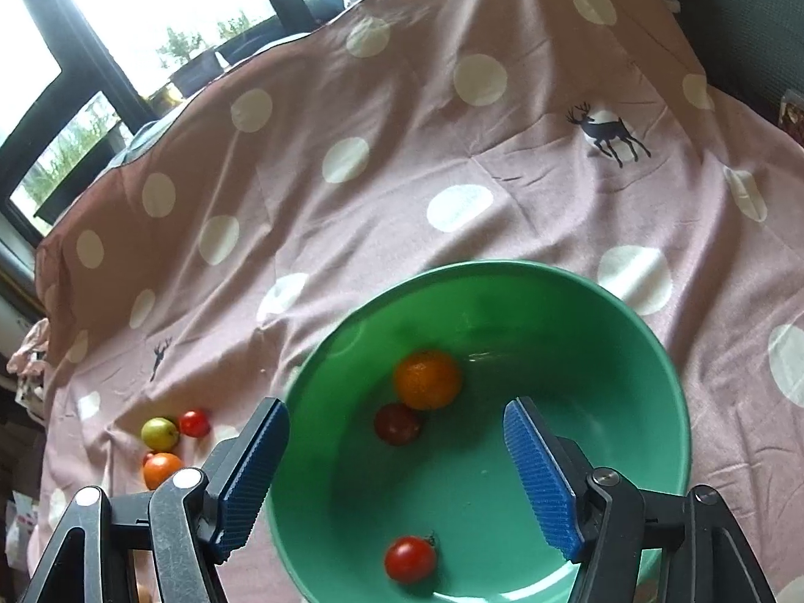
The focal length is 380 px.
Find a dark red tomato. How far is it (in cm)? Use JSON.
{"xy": [396, 423], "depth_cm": 22.8}
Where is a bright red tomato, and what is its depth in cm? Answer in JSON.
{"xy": [410, 559], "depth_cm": 17.0}
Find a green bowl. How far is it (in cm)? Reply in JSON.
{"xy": [615, 325], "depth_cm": 16.3}
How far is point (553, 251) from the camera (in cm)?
28.3
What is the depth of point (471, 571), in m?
0.171
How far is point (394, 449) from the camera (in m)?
0.232
